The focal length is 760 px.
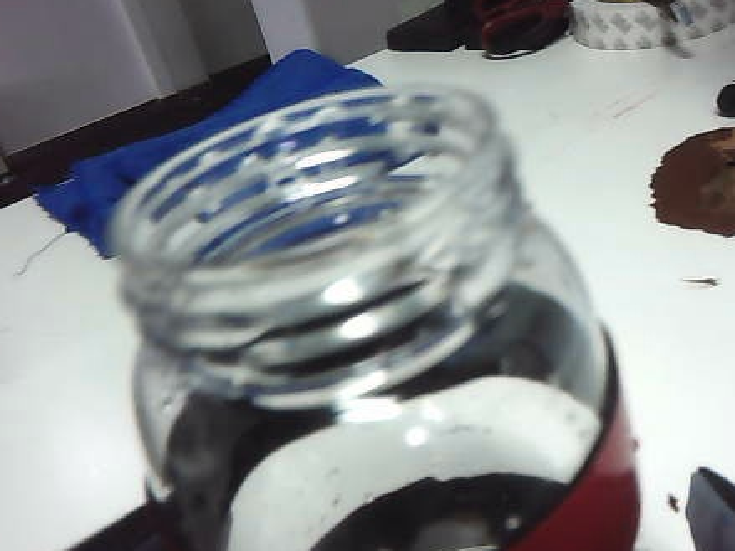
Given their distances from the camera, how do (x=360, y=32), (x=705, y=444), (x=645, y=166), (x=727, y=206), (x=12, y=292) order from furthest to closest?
1. (x=360, y=32)
2. (x=12, y=292)
3. (x=645, y=166)
4. (x=727, y=206)
5. (x=705, y=444)

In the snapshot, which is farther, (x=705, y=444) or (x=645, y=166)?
(x=645, y=166)

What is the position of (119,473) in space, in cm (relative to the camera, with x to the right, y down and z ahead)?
(-8.2, 6.6, 26.3)

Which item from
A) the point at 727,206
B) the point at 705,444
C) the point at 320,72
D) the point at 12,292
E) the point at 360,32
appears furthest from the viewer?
the point at 360,32

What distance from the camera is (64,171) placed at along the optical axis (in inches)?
133.77

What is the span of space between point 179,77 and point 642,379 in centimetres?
413.9

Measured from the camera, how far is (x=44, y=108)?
3841 millimetres

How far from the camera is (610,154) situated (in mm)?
369

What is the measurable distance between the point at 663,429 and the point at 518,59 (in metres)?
0.383

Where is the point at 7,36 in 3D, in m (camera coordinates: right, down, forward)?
(-1.622, -1.084, 3.654)

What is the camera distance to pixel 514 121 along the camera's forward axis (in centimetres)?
43.8

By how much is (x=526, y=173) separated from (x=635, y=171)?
0.054 metres

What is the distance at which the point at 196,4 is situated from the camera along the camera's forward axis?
3999mm

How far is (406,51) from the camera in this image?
2.077 feet

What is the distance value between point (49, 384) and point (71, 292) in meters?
0.081

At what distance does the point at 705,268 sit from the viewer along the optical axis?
0.269 m

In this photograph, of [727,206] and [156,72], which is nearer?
[727,206]

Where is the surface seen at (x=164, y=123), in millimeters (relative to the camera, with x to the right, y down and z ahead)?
(-943, -714, 3702)

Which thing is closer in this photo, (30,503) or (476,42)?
(30,503)

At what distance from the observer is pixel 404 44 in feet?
2.081

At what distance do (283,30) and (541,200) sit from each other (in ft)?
6.599

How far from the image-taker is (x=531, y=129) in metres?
0.421

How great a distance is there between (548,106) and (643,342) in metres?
0.237
